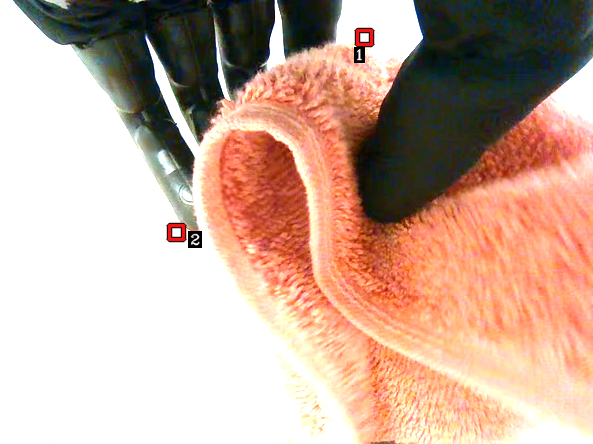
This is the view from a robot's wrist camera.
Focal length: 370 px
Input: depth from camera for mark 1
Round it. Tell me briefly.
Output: 60 centimeters or so.
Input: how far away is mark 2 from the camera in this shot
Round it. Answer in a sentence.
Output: I'd say 55 centimeters.
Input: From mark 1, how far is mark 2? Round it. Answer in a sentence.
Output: The distance is about 44 centimeters.
